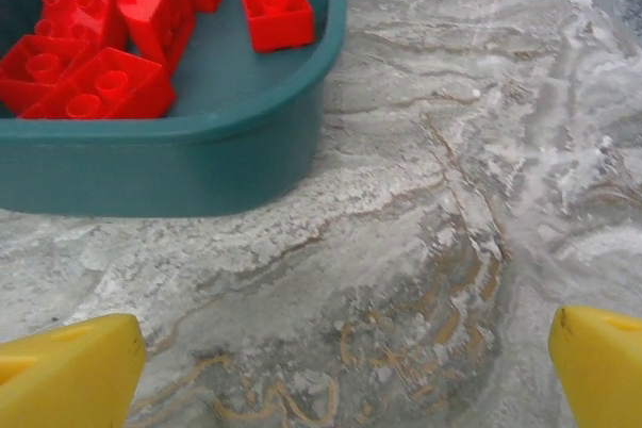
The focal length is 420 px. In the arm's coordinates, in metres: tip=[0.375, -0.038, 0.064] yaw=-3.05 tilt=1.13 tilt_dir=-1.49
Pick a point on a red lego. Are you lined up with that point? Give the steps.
Red lego: at (280, 17)
Spot straight below the gripper: (344, 381)
Gap right in the image ≈ -0.029 m
Gap up in the image ≈ 0.158 m
Image right, in the arm's axes = (cos(yaw), sin(yaw)) = (cos(-3.05), sin(-3.05)) = (-0.996, -0.091)
Image up, in the arm's axes = (-sin(yaw), cos(yaw)) = (0.091, -0.996)
Move = gap right × image right + gap up × image up = -0.029 × (-0.996, -0.091) + 0.158 × (0.091, -0.996) = (0.043, -0.155) m
Goal = tip + move = (0.375, -0.038) + (0.043, -0.155) = (0.418, -0.193) m
Distance to move = √(0.043² + (-0.155)²) = 0.161 m
Lined up (within 0.02 m)? 0.161 ≥ 0.02, so no
